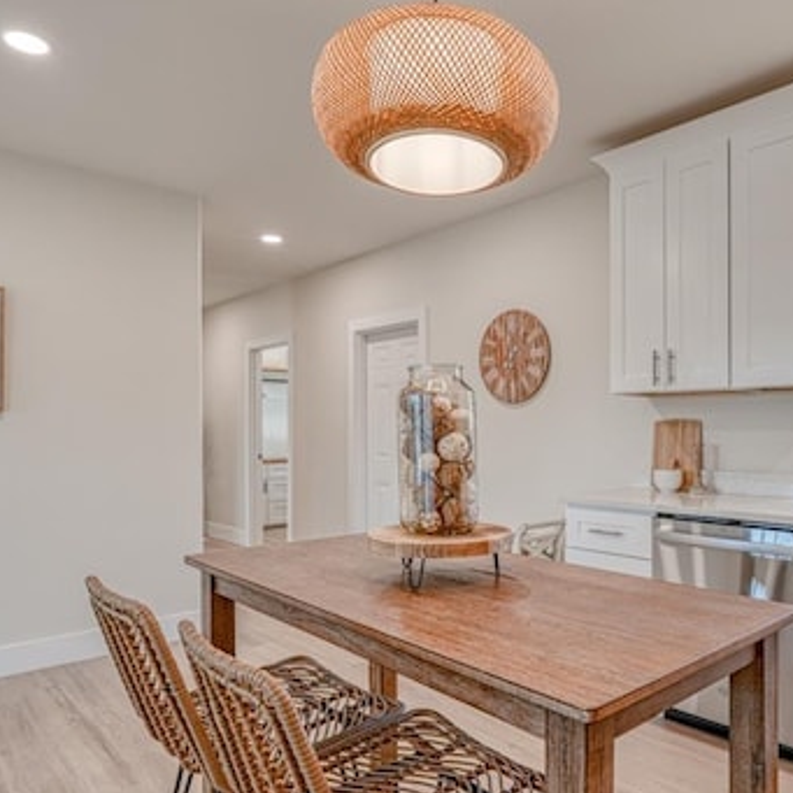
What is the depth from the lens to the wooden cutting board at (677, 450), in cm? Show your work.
Edges: (682, 418), (682, 491)
True size parallel to the image plane ≈ 35.0 cm
Size in the image = 491 - 418 = 73 px
Focal length ≈ 670 px
Distance = focal length · true size / size in the image = 670 · 35.0 / 73 = 321.2 cm
